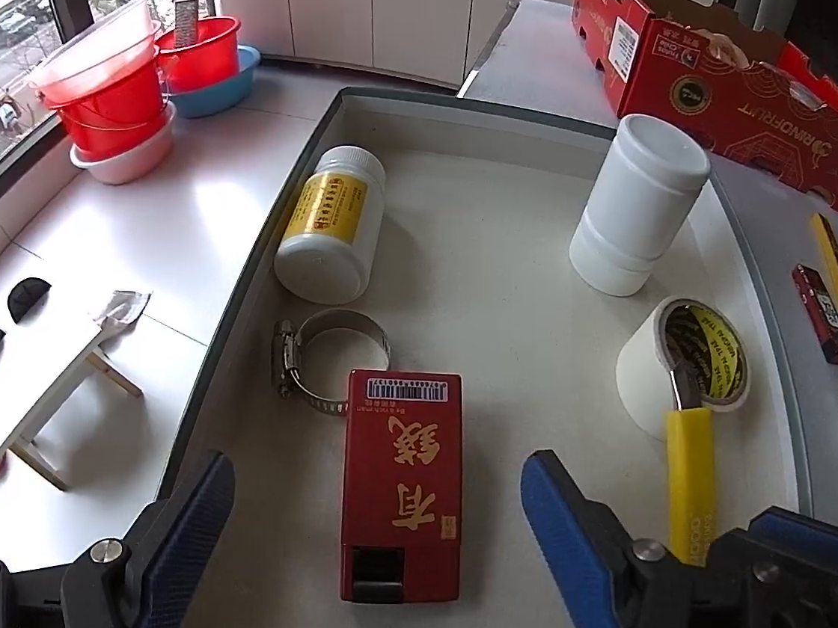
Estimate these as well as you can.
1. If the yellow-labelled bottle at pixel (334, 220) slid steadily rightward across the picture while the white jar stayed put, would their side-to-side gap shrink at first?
yes
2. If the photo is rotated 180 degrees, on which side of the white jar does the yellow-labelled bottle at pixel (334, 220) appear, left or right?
right
